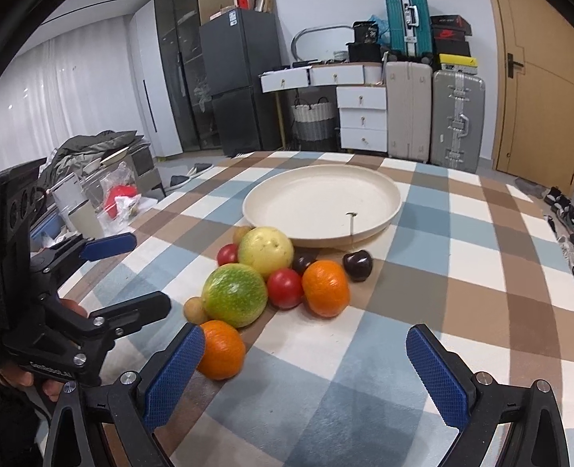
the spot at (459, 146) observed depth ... 1.47 m
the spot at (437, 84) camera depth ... 1.34 m
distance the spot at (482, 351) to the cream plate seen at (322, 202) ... 0.29 m
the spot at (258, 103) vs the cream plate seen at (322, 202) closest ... the cream plate seen at (322, 202)
